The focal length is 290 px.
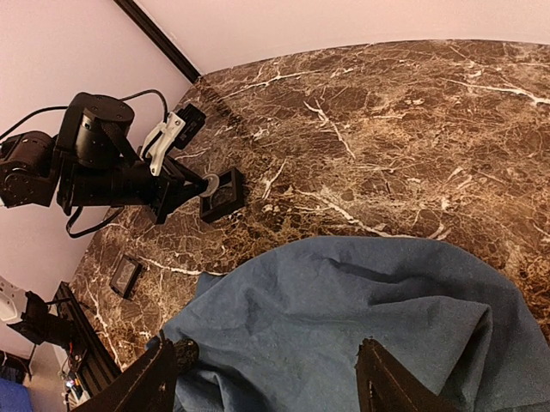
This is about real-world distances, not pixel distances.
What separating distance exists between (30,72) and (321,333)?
0.785 metres

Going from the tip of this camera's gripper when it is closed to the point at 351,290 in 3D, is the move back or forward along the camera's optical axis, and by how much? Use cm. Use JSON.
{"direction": "forward", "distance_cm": 10.2}

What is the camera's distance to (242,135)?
518 millimetres

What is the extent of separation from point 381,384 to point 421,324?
0.405 feet

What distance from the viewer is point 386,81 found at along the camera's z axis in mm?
402

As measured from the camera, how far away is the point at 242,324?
0.259 metres

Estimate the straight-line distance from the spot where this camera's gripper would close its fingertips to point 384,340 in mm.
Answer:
135

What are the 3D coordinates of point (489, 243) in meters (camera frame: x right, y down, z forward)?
(0.211, 0.035, 0.224)

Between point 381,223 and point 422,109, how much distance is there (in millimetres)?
175

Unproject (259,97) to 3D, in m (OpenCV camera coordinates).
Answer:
(-0.015, -0.218, 0.560)

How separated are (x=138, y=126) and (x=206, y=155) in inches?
12.48

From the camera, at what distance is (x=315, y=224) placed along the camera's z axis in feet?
1.124

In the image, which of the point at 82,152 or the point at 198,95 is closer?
the point at 82,152

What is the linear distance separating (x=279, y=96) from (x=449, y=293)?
1.451 ft

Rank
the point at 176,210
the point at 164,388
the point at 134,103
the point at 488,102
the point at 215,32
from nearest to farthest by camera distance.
the point at 164,388 < the point at 488,102 < the point at 176,210 < the point at 215,32 < the point at 134,103

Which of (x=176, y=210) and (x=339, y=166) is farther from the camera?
(x=176, y=210)

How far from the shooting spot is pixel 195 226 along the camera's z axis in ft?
1.504

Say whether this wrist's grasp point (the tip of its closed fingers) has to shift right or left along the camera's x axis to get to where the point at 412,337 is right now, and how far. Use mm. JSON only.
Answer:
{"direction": "right", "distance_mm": 99}

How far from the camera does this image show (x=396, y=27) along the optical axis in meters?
0.417

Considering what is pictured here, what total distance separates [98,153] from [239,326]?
22.0cm

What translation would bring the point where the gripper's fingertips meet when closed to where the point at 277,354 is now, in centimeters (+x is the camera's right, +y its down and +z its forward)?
(0.9, 8.4, 15.4)

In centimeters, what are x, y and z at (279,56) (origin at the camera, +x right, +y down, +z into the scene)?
(2.9, -34.6, 61.8)

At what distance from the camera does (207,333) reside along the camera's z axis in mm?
269

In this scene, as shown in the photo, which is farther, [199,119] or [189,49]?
[189,49]

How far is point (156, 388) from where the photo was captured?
0.075 metres

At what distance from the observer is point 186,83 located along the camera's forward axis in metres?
0.819

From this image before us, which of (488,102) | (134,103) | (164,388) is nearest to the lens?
(164,388)
